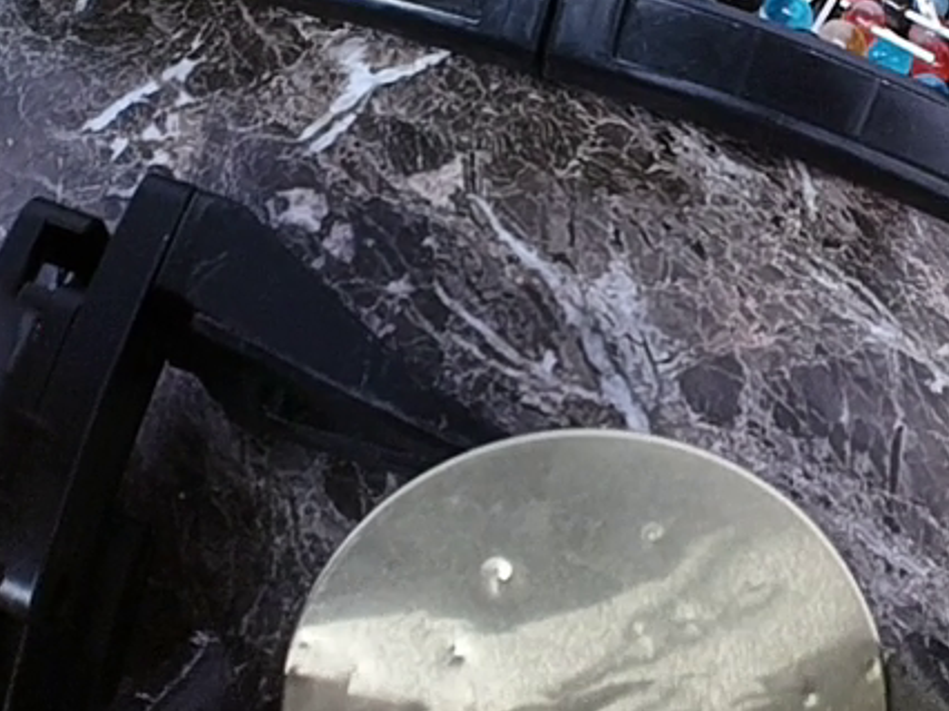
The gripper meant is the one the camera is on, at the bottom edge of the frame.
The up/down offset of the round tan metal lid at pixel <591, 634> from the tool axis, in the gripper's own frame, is 0.009 meters up.
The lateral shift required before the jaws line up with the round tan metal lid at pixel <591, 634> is 0.004 meters right.
